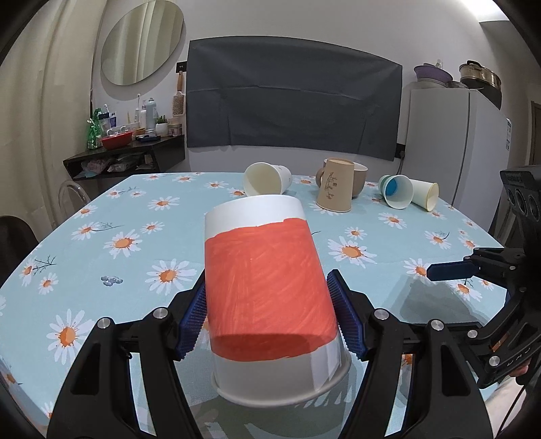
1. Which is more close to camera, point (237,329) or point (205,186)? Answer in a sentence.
Of point (237,329) and point (205,186), nearest the camera position is point (237,329).
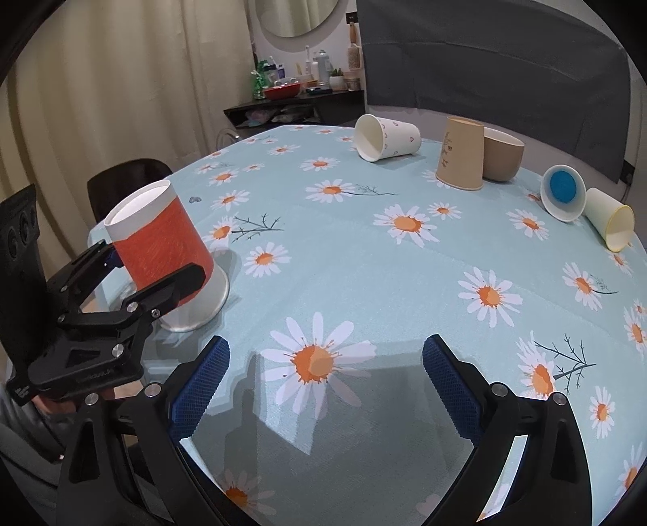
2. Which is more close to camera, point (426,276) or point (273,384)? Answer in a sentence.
Of point (426,276) and point (273,384), nearest the camera position is point (273,384).
